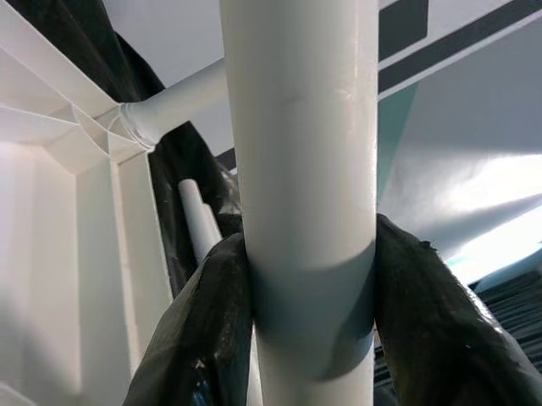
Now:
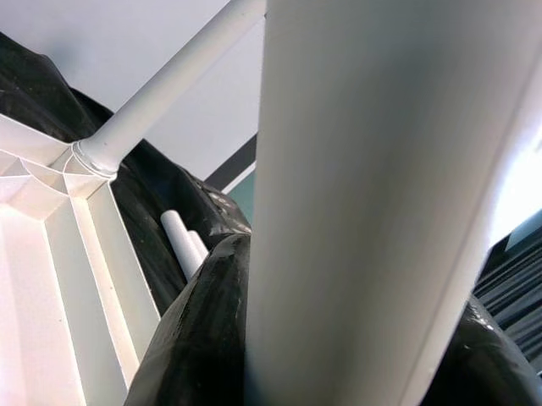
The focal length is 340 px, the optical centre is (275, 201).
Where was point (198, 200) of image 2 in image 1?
[215, 176]
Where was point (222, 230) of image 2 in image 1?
[231, 210]
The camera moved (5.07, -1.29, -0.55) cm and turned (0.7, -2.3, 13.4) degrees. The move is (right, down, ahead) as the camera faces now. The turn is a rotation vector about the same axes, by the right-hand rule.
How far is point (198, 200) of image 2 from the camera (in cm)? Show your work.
Match in image 1: (215, 176)
Lens distortion: small
Without the rotation = (215, 176) rotated by (-0.7, 2.3, -13.4) degrees = (225, 193)
Parallax in x = 225 − 198 = 27 px
Pixels from centre = 225 − 275 = -50 px
Depth = (focal length × move right − pixels from centre × move ahead) ÷ parallax = (340 × 5.07 − (-50) × (-0.55)) ÷ 27 = (1723.8 − 27.5) ÷ 27 = 1696.3 ÷ 27 = 62.8 cm
